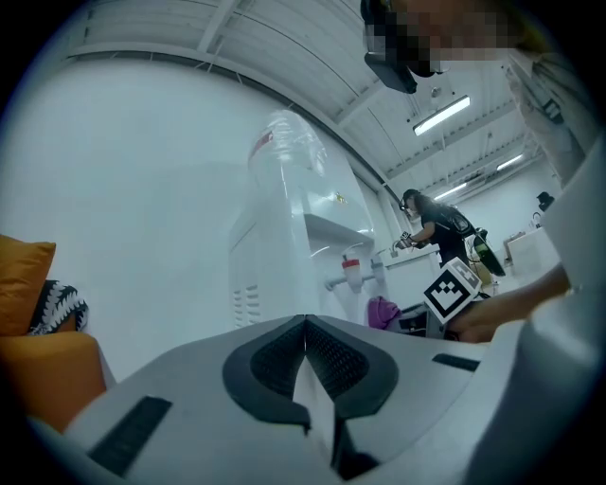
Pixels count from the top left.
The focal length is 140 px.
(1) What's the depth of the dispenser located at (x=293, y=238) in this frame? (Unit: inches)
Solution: 6.2 in
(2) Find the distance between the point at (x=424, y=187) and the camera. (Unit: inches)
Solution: 141.7 in
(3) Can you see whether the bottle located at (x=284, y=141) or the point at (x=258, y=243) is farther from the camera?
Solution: The bottle located at (x=284, y=141)
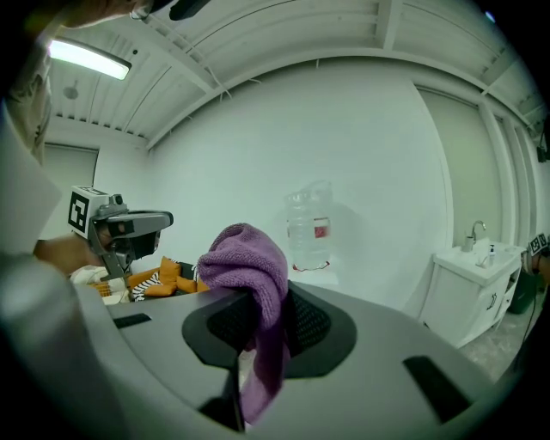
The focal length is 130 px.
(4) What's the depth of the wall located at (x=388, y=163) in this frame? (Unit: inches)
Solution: 30.0 in
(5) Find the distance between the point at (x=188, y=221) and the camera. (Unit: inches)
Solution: 56.0 in
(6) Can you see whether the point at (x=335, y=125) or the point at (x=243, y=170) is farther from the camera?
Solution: The point at (x=243, y=170)
